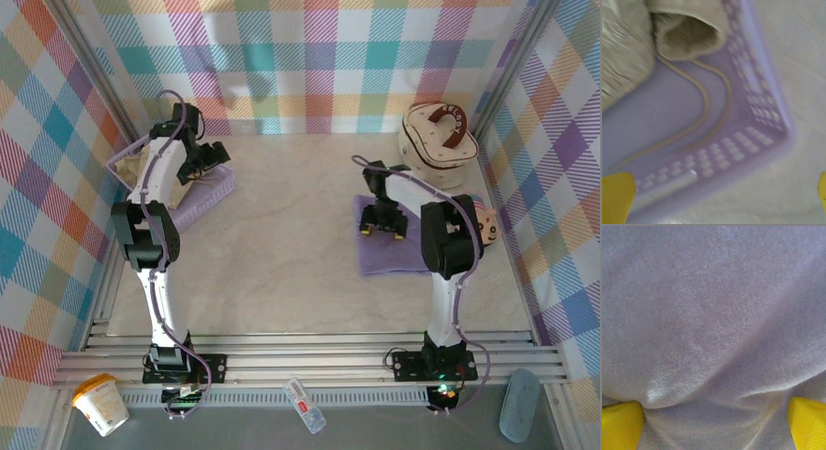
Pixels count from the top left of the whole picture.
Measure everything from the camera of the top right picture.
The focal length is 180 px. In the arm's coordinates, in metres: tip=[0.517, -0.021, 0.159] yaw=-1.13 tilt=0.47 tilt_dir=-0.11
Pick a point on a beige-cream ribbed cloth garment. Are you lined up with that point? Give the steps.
Beige-cream ribbed cloth garment: at (610, 56)
Where the gripper would land: (697, 135)
Error right in the picture ~ -0.071 m
Error up in the picture ~ 0.077 m
Picture right, in the arm's axes = (cos(yaw), sin(yaw)) = (cos(-1.13), sin(-1.13)) = (0.427, -0.904)
Picture up, in the arm's axes = (-sin(yaw), cos(yaw)) = (0.904, 0.427)
Move = error right * picture right + error up * picture up = -0.071 * (0.427, -0.904) + 0.077 * (0.904, 0.427) = (0.039, 0.097) m
New position = tip + move = (0.517, -0.021) + (0.039, 0.097) = (0.556, 0.076) m
Length of the move = sqrt(0.039**2 + 0.097**2) = 0.105 m
Lined up (within 0.02 m)? 0.105 >= 0.02, so no
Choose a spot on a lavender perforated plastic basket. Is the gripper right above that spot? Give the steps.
Lavender perforated plastic basket: at (751, 93)
Where the gripper would land: (697, 135)
Error right in the picture ~ 0.059 m
Error up in the picture ~ 0.050 m
Picture right, in the arm's axes = (cos(yaw), sin(yaw)) = (cos(-1.13), sin(-1.13)) = (0.427, -0.904)
Picture up, in the arm's axes = (-sin(yaw), cos(yaw)) = (0.904, 0.427)
Move = error right * picture right + error up * picture up = 0.059 * (0.427, -0.904) + 0.050 * (0.904, 0.427) = (0.070, -0.032) m
New position = tip + move = (0.517, -0.021) + (0.070, -0.032) = (0.587, -0.053) m
Length of the move = sqrt(0.070**2 + (-0.032)**2) = 0.077 m
Lined up (within 0.02 m)? 0.077 >= 0.02, so no
